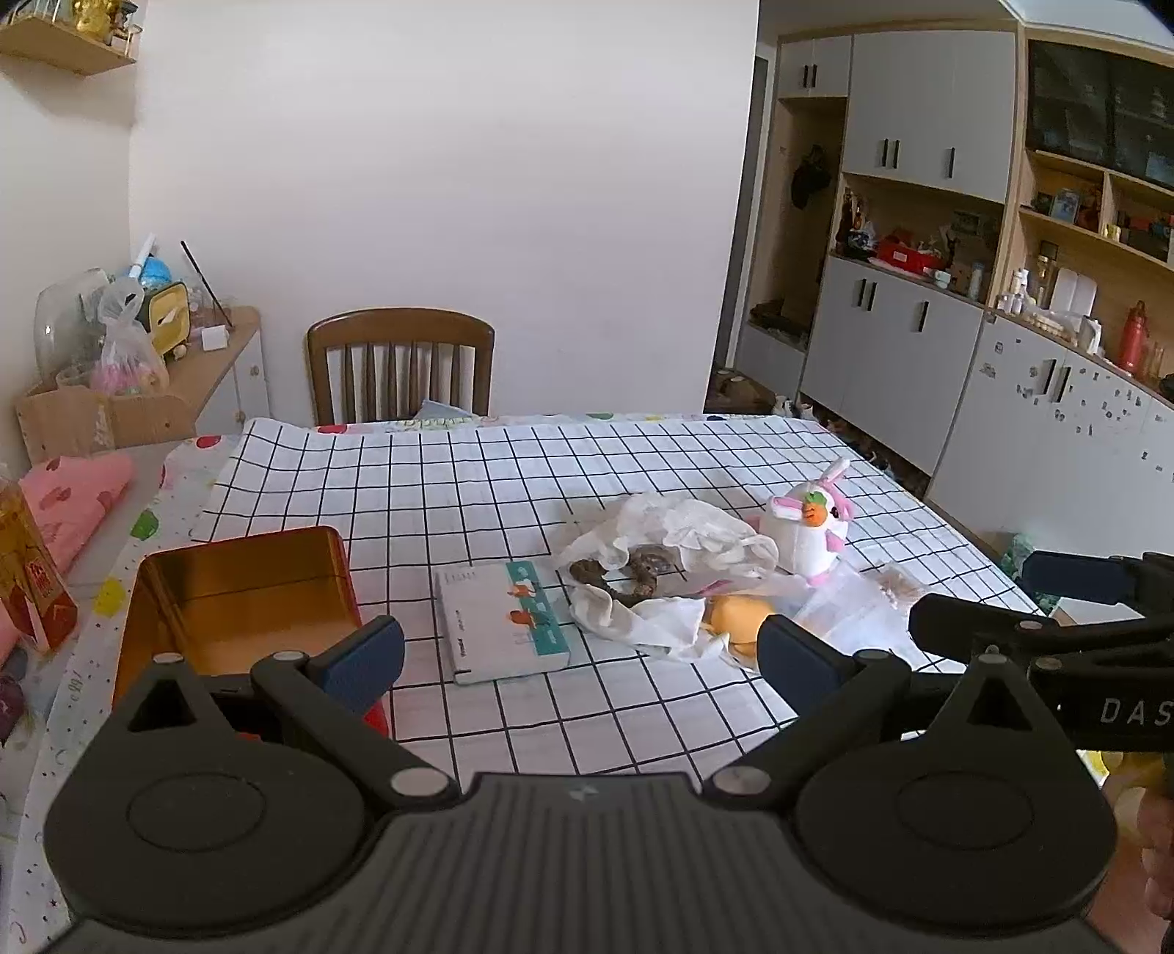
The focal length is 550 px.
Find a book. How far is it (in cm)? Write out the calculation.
Pixel: (506, 624)
Edge pixels: (444, 629), (552, 611)
Size in pixels = √((552 − 444)² + (629 − 611)²) = 109 px
True size ≈ 8.5 cm
Distance from the camera = focal length × true size / size in pixels = 550 × 8.5 / 109 = 42.9 cm
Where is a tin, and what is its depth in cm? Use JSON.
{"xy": [242, 595], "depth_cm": 40.3}
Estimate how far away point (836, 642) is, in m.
0.433
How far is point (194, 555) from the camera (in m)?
0.367
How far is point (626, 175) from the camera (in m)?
1.257
